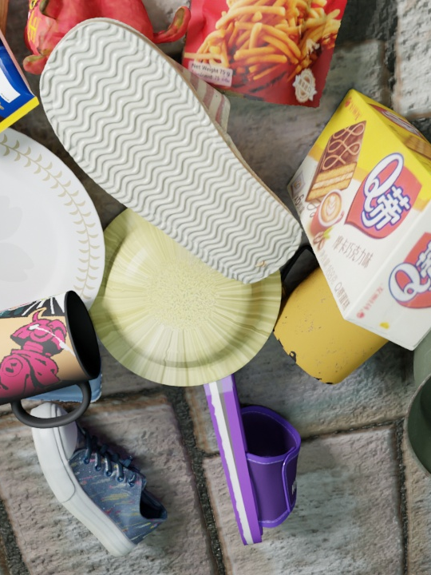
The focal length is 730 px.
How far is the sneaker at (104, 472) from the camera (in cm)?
81.1
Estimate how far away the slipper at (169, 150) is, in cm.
58.7
